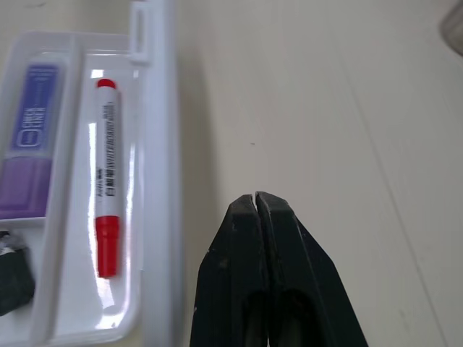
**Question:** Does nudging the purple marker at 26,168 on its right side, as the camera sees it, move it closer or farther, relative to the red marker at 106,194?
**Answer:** Farther

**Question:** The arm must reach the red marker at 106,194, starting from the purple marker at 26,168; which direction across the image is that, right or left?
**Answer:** Right

